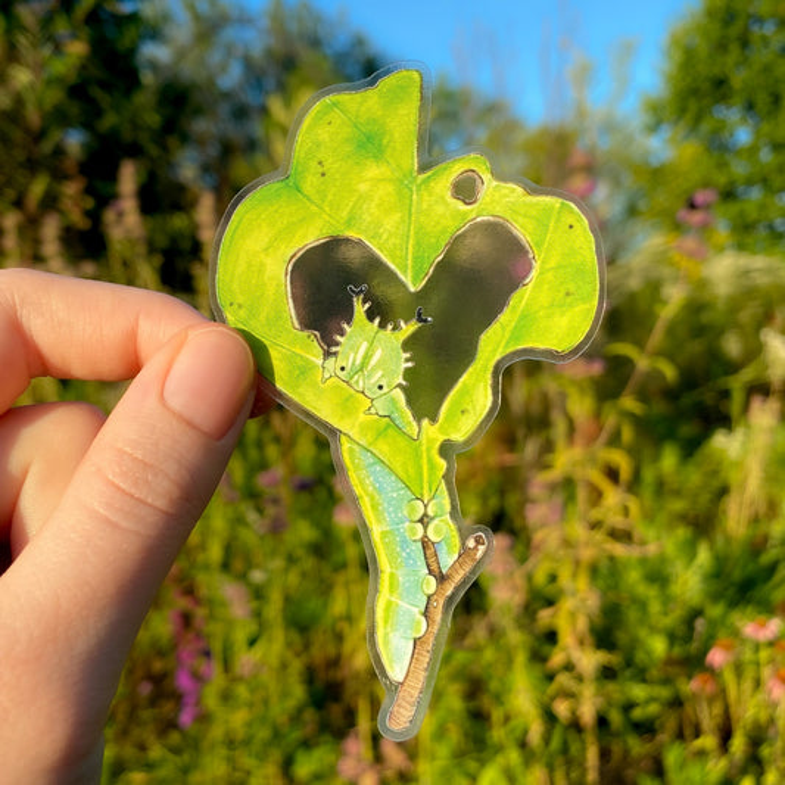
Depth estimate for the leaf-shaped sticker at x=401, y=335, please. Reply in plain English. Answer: About 0.201 m.
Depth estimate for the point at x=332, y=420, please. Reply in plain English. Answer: About 0.202 m.
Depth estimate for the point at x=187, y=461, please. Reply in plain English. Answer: About 0.196 m.
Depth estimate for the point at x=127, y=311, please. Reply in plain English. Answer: About 0.233 m.
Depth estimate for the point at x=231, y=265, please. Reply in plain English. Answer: About 0.204 m.
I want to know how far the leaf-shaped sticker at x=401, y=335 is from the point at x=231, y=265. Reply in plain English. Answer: Best guess: 0.033 m.
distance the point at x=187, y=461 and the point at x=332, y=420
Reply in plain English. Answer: That's roughly 0.026 m.
